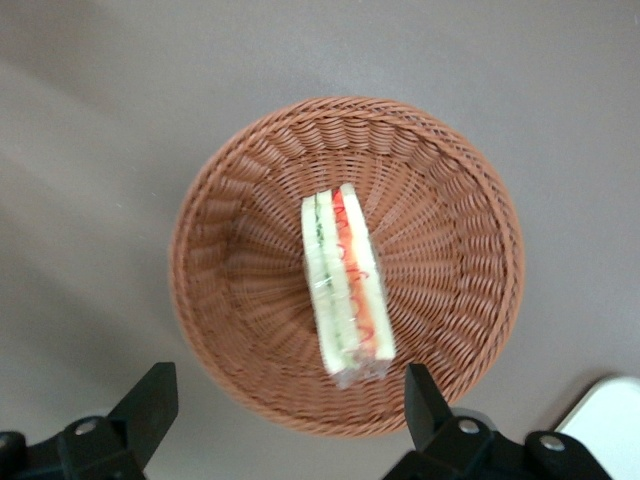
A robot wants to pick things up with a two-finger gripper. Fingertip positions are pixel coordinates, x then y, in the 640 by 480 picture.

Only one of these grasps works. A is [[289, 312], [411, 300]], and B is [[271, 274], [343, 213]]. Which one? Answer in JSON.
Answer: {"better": "A", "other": "slips"}

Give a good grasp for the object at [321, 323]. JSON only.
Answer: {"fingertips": [[296, 311], [403, 285]]}

